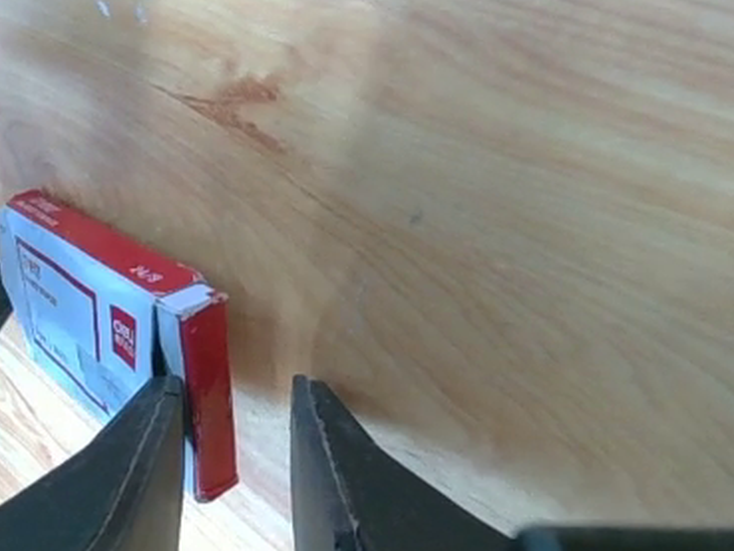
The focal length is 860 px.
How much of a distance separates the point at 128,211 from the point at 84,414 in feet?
0.23

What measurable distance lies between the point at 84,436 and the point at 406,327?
12.1 cm

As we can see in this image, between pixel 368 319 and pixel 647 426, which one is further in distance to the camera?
pixel 368 319

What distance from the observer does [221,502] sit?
18.7 centimetres

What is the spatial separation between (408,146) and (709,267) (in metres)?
0.04

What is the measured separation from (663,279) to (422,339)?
38 mm

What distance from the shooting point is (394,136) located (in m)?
0.12

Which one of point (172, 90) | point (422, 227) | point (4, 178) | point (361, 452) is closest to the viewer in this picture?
point (361, 452)

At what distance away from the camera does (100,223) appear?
0.17 meters

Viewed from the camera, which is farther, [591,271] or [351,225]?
[351,225]

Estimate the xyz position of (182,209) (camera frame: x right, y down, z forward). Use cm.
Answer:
(-3.5, -1.2, 15.9)

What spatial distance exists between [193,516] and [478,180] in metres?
0.12

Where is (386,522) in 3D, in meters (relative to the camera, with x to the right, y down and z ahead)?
(0.002, 0.024, 0.082)

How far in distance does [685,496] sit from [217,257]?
0.09 m

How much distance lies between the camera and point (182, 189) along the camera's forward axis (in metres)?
0.16

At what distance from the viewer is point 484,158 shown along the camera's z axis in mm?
117

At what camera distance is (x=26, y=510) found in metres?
0.08

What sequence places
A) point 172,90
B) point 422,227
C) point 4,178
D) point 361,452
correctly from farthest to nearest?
point 4,178, point 172,90, point 422,227, point 361,452

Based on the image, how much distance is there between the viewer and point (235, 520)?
0.611 feet

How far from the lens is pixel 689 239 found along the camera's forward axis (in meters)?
0.10

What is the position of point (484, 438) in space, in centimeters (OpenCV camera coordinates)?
(1.7, 2.5, 13.4)

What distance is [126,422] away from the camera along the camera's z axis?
0.372 ft

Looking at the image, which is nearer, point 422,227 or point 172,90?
point 422,227
